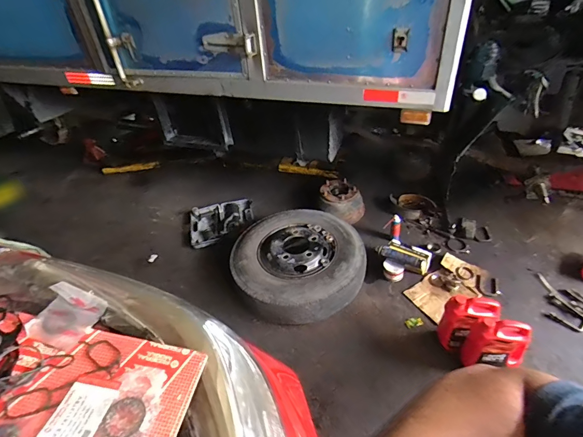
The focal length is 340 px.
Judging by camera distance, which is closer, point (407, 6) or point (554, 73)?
point (407, 6)

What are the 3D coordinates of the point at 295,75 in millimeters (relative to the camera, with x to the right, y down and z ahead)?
(22, -700, 1695)

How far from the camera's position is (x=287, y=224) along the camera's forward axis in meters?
2.054

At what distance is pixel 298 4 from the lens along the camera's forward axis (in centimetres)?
150.7

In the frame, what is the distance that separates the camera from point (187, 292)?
6.648 ft

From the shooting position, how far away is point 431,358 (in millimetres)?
1579

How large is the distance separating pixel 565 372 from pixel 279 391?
158.4 cm

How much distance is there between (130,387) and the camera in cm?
54.7

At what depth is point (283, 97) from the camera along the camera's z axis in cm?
173.4

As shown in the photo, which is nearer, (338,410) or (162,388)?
(162,388)

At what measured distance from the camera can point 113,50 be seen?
184.7 centimetres

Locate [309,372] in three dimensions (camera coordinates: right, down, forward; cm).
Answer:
(8.7, 72.6, 162.2)

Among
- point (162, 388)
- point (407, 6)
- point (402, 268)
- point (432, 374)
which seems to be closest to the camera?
point (162, 388)

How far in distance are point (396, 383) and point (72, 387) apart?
1.333 m

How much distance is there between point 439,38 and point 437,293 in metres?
1.238

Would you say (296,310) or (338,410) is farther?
(296,310)

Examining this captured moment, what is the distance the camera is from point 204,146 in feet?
7.407

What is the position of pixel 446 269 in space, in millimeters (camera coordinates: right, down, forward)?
(887, 293, 1911)

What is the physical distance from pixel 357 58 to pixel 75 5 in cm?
141.3

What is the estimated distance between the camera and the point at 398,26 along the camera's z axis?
1383mm

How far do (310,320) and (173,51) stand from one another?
1.519 m

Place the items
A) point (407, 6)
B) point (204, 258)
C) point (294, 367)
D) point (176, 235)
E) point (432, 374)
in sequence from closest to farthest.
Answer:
point (407, 6)
point (432, 374)
point (294, 367)
point (204, 258)
point (176, 235)

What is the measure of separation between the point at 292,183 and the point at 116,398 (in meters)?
2.244
